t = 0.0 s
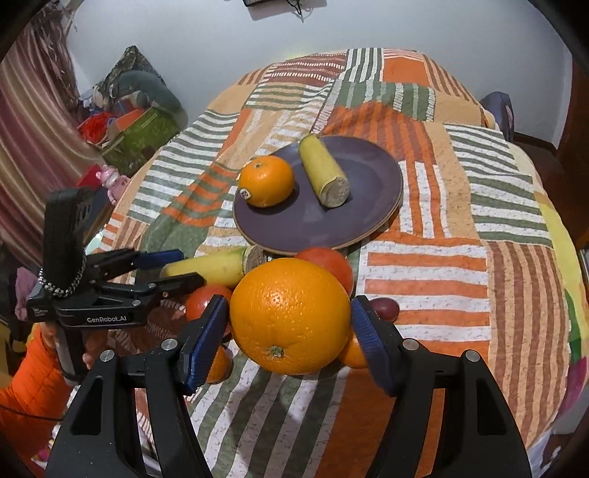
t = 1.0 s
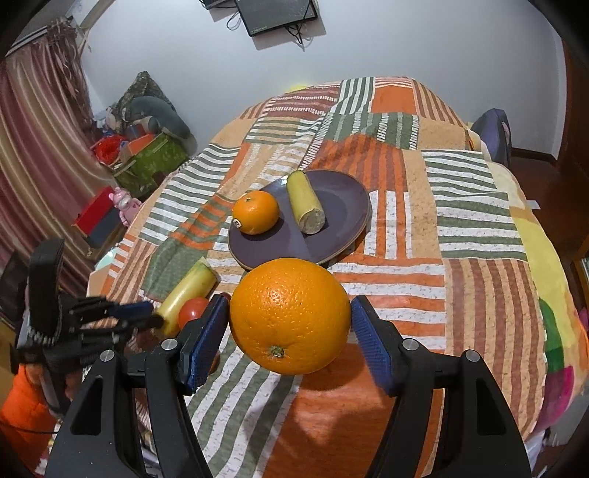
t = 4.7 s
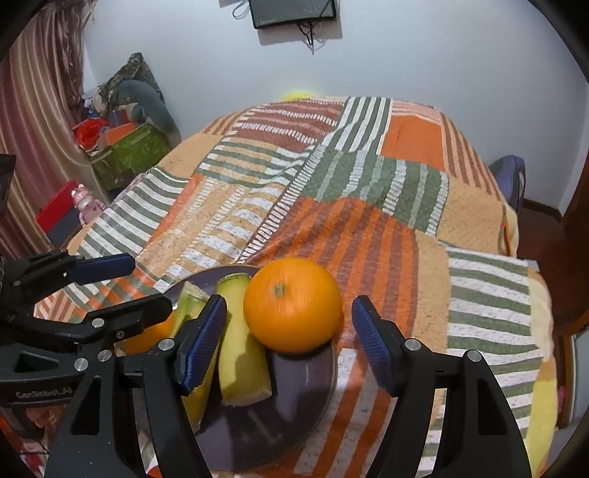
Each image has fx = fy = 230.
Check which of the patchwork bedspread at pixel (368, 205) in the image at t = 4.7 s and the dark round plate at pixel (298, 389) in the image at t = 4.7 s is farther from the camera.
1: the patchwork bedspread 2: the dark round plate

1

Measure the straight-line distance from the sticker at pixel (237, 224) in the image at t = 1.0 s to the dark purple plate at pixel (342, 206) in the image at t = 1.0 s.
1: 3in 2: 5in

2

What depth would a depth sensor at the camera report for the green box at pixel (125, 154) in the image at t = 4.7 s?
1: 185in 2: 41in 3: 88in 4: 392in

2

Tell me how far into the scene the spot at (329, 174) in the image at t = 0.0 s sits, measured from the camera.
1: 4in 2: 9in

2

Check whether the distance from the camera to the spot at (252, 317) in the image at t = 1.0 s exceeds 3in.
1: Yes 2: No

1

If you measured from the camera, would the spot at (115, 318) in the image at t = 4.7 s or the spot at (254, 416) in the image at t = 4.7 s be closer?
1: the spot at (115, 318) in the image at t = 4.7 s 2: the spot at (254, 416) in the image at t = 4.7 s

1

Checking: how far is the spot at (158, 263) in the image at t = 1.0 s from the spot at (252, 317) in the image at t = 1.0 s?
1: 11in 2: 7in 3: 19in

1

